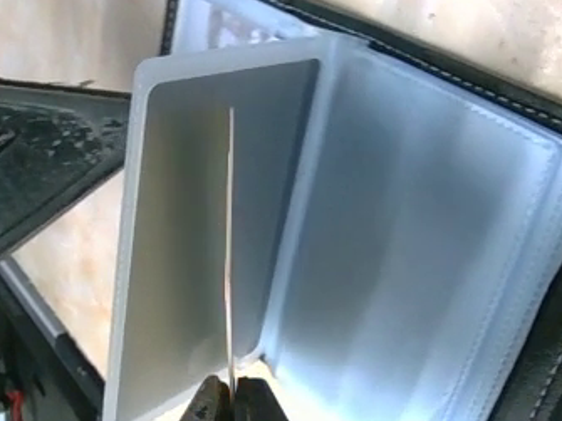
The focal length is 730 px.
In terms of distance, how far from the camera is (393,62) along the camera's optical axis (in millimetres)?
164

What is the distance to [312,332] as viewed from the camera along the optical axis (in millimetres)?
196

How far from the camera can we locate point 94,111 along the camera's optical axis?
191 millimetres

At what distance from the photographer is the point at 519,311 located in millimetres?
144

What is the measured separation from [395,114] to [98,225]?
17.3cm

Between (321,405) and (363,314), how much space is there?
3.8cm

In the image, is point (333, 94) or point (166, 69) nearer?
point (166, 69)

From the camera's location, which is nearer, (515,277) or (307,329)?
(515,277)

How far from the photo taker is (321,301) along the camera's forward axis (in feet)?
0.624

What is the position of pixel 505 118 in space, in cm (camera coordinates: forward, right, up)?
(14.2, 4.3, 1.7)

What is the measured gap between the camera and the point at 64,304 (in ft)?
1.121

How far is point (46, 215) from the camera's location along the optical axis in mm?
192

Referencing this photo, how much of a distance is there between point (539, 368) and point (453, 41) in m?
0.070

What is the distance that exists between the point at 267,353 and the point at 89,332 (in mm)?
140

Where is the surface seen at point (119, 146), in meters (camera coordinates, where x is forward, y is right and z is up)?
(0.193, -0.042, 0.016)

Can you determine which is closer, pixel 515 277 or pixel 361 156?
pixel 515 277

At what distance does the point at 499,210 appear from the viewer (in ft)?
0.473

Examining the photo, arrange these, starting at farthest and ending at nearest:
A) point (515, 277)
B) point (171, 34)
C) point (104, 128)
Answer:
point (171, 34) → point (104, 128) → point (515, 277)

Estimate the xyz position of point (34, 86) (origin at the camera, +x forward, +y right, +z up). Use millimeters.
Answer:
(196, -66, 33)

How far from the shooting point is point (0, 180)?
0.626 feet

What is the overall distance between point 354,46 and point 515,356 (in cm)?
7.8

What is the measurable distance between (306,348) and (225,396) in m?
0.073

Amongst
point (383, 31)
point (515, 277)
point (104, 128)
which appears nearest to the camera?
point (515, 277)
